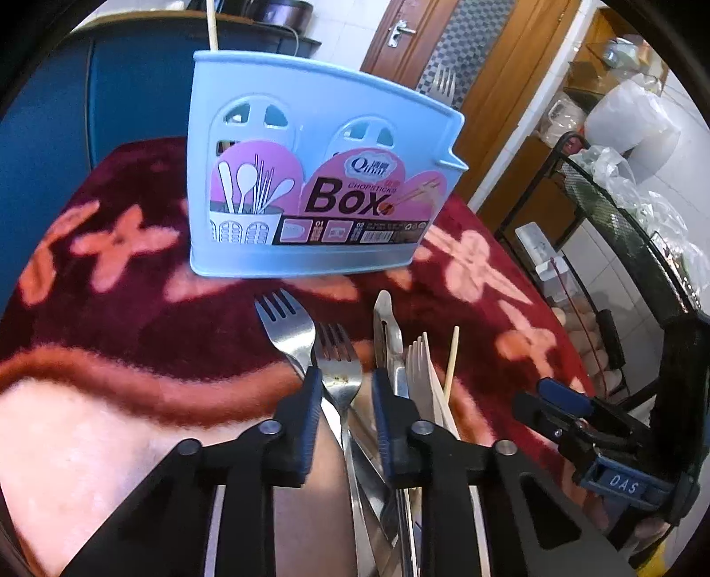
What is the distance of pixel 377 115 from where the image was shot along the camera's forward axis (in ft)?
0.39

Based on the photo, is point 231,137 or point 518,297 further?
point 518,297

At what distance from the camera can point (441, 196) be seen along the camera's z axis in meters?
0.19

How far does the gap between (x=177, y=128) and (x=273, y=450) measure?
597 mm

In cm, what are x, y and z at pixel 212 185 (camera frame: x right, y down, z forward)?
(-7.2, -6.3, 12.2)

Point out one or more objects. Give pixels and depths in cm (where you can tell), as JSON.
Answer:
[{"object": "chopstick", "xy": [211, 26]}, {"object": "metal fork", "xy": [339, 360], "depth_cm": 14.0}, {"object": "light blue utensil box", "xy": [320, 177], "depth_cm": 13.8}, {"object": "pale plastic fork", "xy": [420, 368], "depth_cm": 14.3}, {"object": "black wire rack", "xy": [621, 231]}, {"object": "red flowered cloth", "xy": [111, 310]}]

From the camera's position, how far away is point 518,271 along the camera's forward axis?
1.087 feet

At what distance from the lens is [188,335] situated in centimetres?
13.3

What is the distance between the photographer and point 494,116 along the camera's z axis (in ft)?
3.43

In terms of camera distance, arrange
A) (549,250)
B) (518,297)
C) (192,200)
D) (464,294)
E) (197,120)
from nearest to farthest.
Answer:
(197,120) < (192,200) < (464,294) < (518,297) < (549,250)

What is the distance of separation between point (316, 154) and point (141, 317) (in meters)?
0.14

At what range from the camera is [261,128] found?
0.350ft

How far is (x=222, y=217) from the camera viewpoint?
13.9 centimetres

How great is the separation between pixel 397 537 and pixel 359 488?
34 mm

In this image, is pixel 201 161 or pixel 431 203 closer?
pixel 201 161

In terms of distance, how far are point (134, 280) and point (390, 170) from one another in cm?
18.1

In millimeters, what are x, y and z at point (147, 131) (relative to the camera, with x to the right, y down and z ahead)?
(-442, -377, 386)

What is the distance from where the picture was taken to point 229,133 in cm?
10.4
